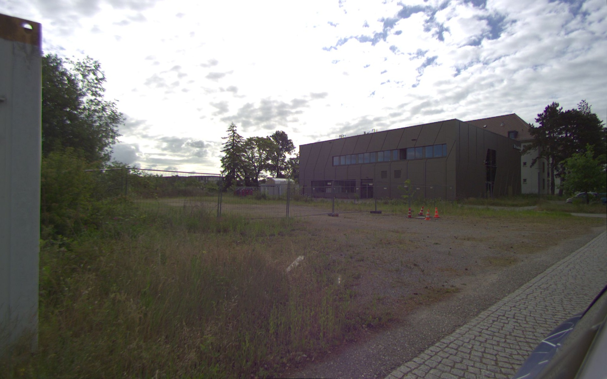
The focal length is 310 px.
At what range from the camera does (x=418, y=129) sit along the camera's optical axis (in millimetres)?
42891

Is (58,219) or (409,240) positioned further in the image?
(409,240)

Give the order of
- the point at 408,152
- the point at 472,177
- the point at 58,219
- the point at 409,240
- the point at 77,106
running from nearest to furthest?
the point at 58,219
the point at 409,240
the point at 77,106
the point at 472,177
the point at 408,152

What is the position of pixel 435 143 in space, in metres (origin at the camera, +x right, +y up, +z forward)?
(17.67, 5.24, 40.75)

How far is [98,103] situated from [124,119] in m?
1.13

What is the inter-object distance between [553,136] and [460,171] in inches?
1291

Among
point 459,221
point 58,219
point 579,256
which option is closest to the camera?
point 58,219

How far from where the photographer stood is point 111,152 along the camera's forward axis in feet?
46.5

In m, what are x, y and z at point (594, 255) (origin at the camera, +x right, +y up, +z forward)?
(6.72, -1.54, 7.13)

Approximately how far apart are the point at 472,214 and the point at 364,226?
9.53 m

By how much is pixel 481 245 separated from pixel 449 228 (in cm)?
390

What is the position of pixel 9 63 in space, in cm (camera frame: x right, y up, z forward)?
(-236, 96, 255)

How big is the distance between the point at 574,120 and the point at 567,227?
62786 millimetres

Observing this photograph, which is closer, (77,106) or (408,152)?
(77,106)

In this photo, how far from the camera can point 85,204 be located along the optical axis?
7.24m

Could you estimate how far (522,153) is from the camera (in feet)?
206

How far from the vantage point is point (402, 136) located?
44193 millimetres

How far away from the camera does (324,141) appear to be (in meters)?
55.9

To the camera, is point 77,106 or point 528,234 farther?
point 77,106

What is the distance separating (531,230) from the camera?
11.9 metres

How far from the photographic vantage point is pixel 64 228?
664cm

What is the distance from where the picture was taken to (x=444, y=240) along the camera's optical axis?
30.4 feet

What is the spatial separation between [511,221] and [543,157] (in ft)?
211
